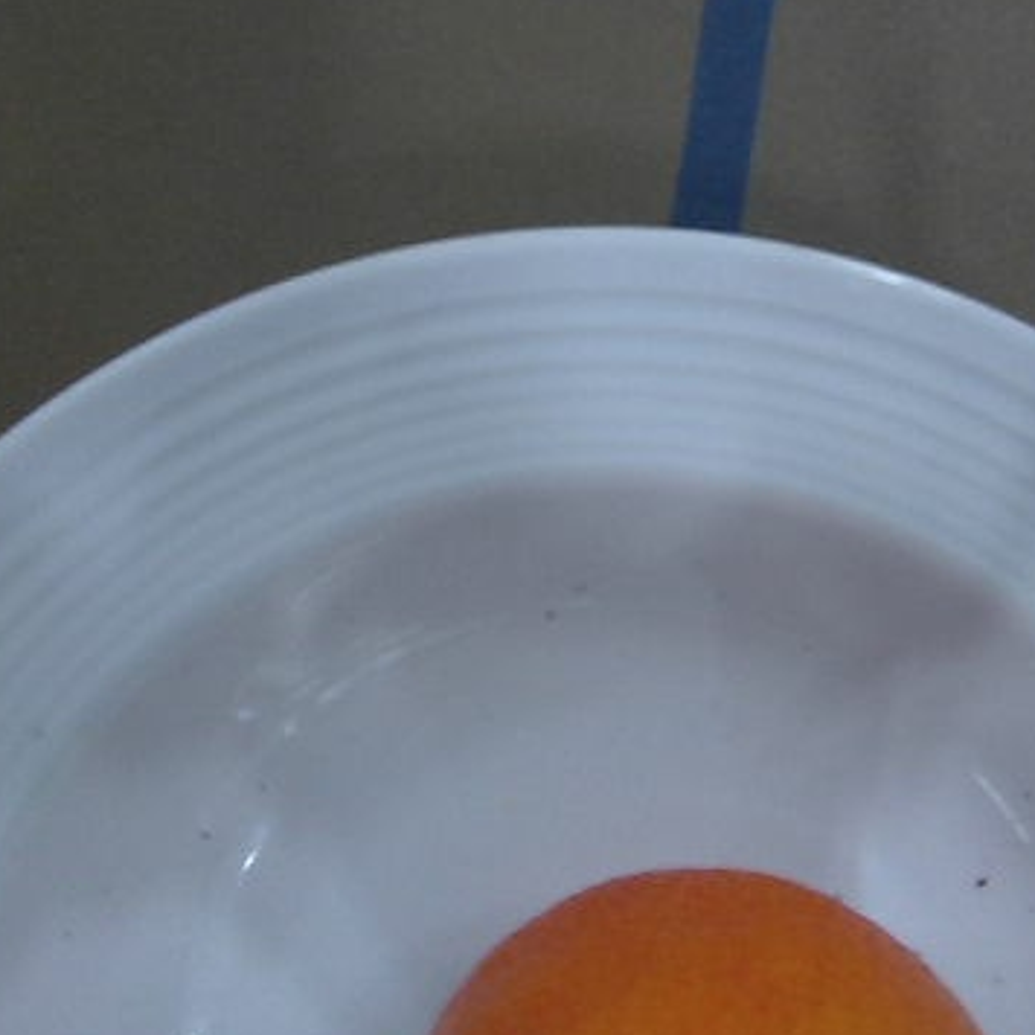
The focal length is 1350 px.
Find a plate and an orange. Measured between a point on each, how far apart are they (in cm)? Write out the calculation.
Plate: at (478, 577), depth ≈ 17.0 cm
Orange: at (673, 992), depth ≈ 13.5 cm
Gap across the image ≈ 4.4 cm
Depth gap = 17.0 − 13.5 = 3.5 cm
Straight-line distance = √(gap across the image² + depth gap²) = √(4.4² + 3.5²) = 5.6 cm
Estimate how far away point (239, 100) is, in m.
0.184
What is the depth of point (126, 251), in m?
0.183
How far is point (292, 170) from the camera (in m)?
0.184
